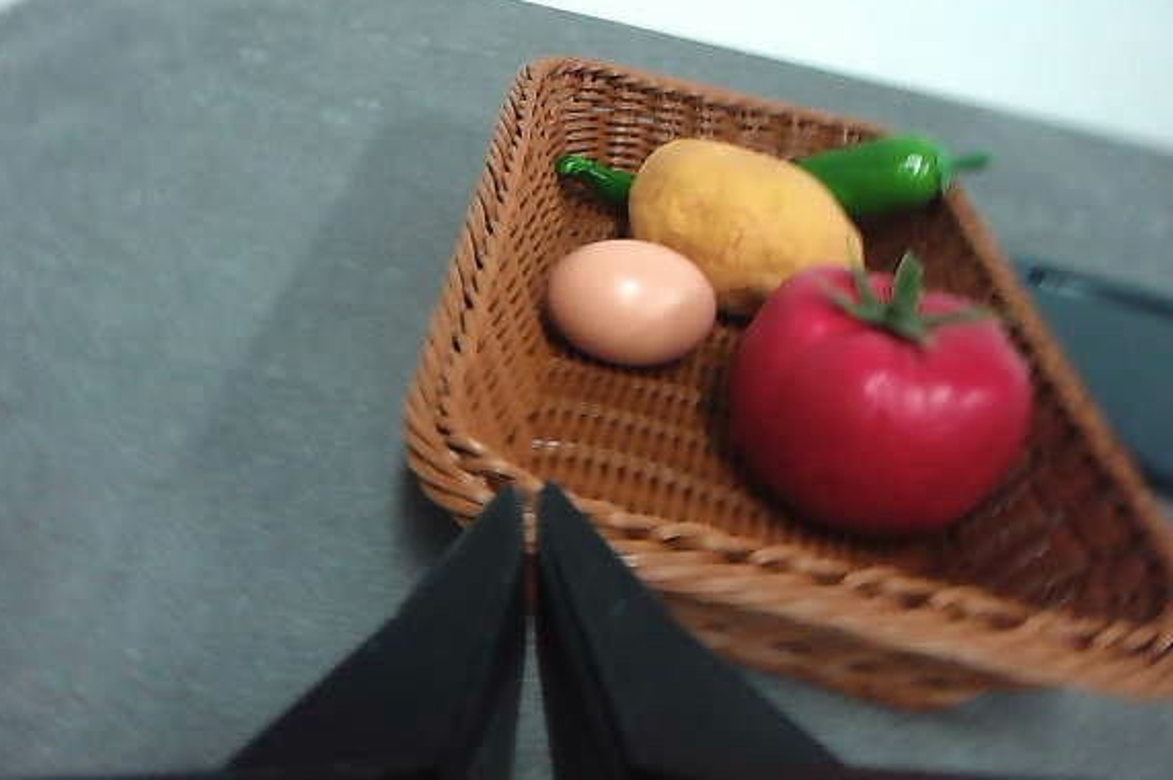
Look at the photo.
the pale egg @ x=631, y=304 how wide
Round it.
Approx. 6 centimetres
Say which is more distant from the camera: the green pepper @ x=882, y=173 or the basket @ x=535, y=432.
The green pepper
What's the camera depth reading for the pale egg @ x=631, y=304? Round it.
Approx. 31 centimetres
